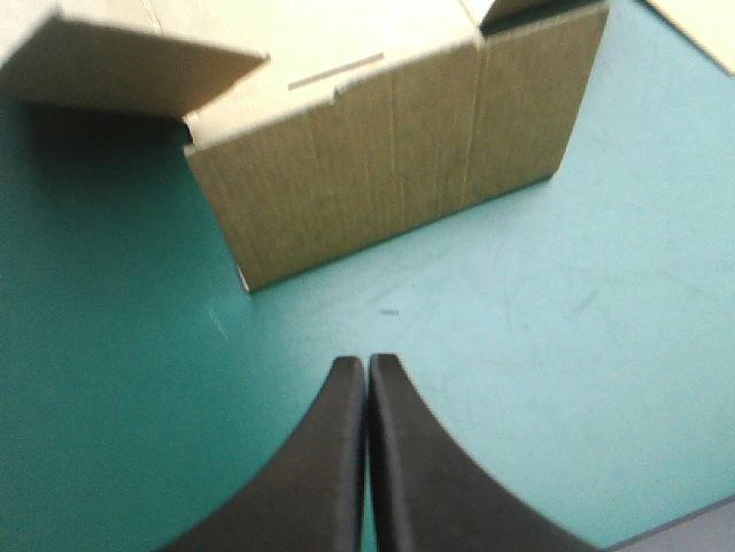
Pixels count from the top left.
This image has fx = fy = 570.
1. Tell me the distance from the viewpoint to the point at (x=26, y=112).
about 30.1 cm
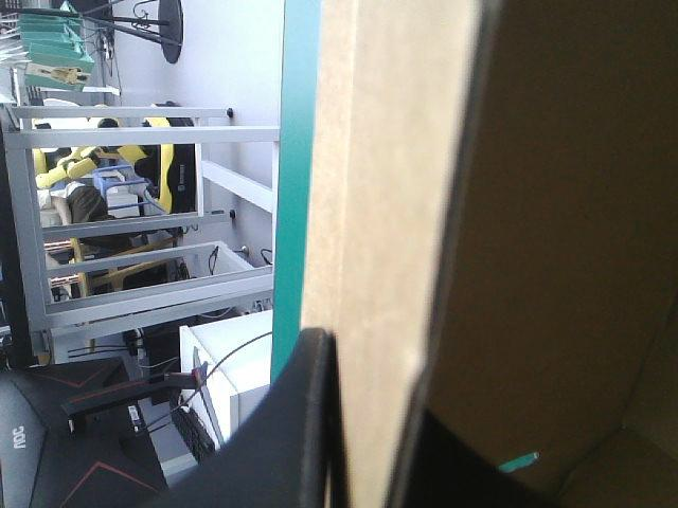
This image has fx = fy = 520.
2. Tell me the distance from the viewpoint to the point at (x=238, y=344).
about 156.7 cm
